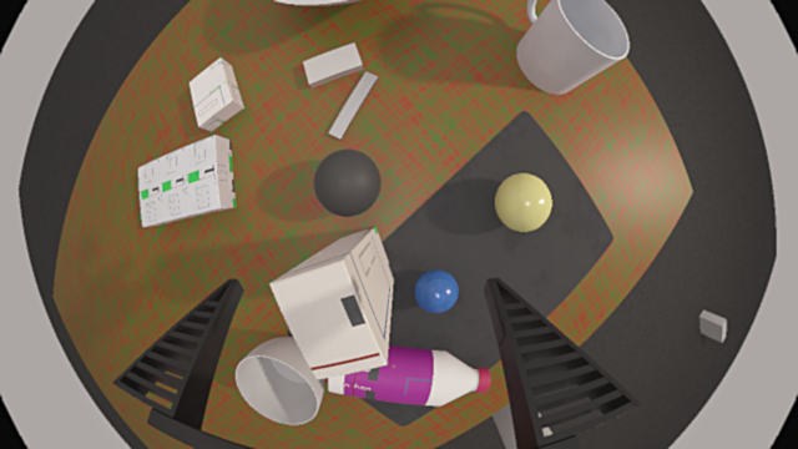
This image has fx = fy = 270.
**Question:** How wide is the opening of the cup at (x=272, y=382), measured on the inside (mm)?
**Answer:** about 91 millimeters

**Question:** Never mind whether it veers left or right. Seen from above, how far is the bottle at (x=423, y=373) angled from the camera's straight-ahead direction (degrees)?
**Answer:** about 82 deg

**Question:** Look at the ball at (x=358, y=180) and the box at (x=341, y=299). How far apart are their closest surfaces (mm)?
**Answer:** about 17 millimeters

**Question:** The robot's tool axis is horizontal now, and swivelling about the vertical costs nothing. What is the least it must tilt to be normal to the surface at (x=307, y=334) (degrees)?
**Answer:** about 90 deg

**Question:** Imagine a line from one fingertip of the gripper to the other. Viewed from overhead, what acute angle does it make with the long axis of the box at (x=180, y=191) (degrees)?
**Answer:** about 6 deg

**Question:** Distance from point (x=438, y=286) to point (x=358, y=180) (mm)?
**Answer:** about 117 millimeters

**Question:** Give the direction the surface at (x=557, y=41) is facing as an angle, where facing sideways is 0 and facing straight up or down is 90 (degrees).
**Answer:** about 0 deg

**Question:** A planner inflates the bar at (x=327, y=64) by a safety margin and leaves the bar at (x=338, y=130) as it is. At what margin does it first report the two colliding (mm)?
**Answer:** about 7 millimeters

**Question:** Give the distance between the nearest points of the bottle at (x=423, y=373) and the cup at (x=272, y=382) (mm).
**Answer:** about 8 millimeters

